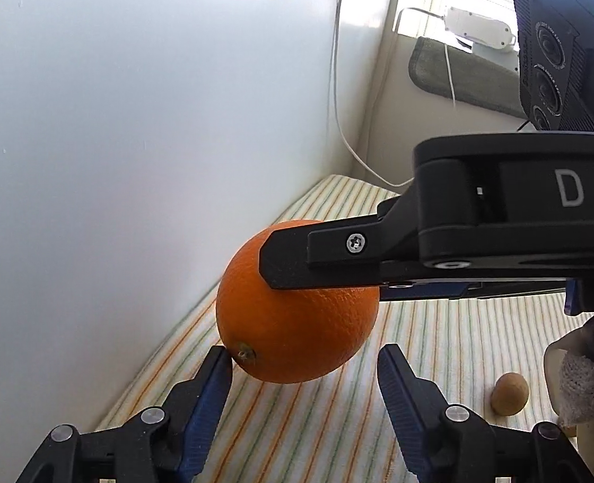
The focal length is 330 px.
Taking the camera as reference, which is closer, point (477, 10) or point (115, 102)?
point (115, 102)

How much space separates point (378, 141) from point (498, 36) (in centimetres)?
27.5

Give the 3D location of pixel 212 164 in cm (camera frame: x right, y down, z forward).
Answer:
(-4.4, -4.1, 16.5)

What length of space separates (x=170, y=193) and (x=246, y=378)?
0.318 ft

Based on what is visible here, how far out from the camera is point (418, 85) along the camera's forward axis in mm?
431

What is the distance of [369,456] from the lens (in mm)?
123

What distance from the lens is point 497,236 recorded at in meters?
0.054

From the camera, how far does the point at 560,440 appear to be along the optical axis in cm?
4.8

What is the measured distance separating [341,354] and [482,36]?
1.719ft

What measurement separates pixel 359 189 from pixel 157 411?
0.303m

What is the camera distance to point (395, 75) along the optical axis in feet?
1.455

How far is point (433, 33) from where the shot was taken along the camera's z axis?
41.9 centimetres

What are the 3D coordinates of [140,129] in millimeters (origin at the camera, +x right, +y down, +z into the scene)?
(-58, -43, 107)

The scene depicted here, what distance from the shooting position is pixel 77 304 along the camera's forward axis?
0.102 m

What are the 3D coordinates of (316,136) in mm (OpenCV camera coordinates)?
(18, -103, 308)

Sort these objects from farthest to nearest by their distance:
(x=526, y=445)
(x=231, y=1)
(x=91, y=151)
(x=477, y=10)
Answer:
1. (x=477, y=10)
2. (x=231, y=1)
3. (x=91, y=151)
4. (x=526, y=445)

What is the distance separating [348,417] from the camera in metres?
0.140

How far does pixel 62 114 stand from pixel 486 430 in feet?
0.466

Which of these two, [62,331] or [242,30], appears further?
[242,30]

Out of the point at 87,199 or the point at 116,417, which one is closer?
the point at 87,199

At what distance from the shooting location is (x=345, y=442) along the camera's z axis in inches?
5.08

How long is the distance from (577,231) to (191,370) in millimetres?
165

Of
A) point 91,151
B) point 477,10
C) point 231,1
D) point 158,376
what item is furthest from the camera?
point 477,10
